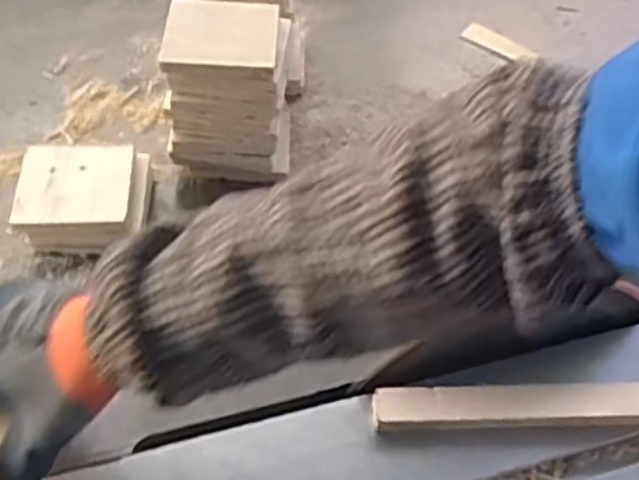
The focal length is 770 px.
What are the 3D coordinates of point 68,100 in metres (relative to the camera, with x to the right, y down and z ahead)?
(-0.239, -0.132, 0.739)

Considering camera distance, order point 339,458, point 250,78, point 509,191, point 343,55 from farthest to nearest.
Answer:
point 343,55
point 250,78
point 339,458
point 509,191

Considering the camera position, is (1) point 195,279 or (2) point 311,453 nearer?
(1) point 195,279

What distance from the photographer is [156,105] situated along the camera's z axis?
730mm

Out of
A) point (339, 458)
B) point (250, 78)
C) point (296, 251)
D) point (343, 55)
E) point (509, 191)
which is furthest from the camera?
point (343, 55)

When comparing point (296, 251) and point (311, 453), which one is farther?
point (311, 453)

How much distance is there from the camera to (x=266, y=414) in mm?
546

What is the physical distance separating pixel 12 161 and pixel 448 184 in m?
0.469

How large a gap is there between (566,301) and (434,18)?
1.848ft

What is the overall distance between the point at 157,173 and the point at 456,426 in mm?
338

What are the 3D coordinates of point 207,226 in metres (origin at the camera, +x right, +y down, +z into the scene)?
(-0.059, -0.007, 0.401)

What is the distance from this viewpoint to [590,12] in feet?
2.938

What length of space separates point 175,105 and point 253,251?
11.54 inches

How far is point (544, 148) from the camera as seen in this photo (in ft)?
1.081

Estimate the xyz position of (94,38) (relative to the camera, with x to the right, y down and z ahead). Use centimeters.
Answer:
(-23.5, -21.0, 81.3)

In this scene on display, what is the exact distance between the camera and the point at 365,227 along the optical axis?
363 millimetres

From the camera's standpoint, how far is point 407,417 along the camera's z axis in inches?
21.04

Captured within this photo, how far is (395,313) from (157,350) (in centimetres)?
12.3

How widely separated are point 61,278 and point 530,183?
0.415 metres

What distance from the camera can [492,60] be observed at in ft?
2.709

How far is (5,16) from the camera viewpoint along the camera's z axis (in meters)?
0.825

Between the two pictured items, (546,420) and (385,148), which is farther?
(546,420)

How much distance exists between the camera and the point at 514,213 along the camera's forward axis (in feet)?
1.091
